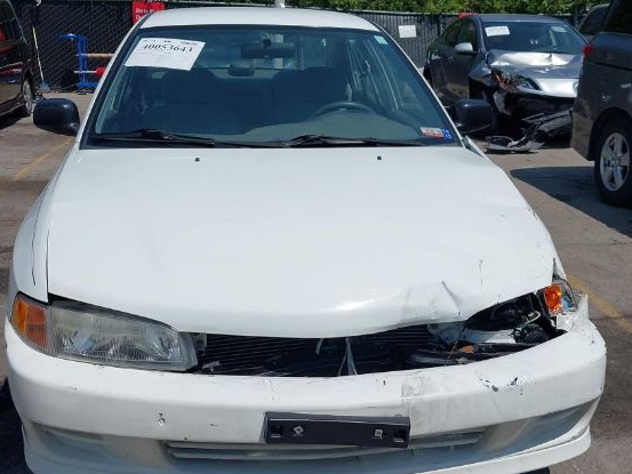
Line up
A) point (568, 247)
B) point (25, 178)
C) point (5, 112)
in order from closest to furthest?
point (568, 247) → point (25, 178) → point (5, 112)

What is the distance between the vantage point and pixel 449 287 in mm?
2651

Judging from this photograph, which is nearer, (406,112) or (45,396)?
(45,396)

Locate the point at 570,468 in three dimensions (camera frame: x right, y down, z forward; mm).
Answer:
(987, 898, 3290)

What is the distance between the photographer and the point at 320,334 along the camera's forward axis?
2.47m

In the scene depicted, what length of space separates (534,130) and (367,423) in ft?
28.0

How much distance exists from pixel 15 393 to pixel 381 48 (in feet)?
8.77

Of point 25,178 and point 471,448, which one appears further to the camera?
point 25,178

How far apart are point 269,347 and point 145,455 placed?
475 millimetres

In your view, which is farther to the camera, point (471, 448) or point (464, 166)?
point (464, 166)

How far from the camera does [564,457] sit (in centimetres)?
279

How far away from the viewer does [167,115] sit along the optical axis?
388 centimetres

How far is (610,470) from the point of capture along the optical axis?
3.28m

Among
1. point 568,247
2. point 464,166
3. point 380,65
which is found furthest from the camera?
point 568,247

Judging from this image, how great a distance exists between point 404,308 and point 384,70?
2073 millimetres

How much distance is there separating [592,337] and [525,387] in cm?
40

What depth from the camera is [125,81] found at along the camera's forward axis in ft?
13.3

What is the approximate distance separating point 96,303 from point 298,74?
198 centimetres

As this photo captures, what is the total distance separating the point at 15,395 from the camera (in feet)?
8.50

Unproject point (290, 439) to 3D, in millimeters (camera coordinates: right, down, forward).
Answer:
(-70, 567, 2390)

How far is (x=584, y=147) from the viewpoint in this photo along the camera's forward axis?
308 inches

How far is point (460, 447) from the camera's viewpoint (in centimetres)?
264

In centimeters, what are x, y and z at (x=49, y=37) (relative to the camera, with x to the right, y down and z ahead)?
(-544, -409, 1752)
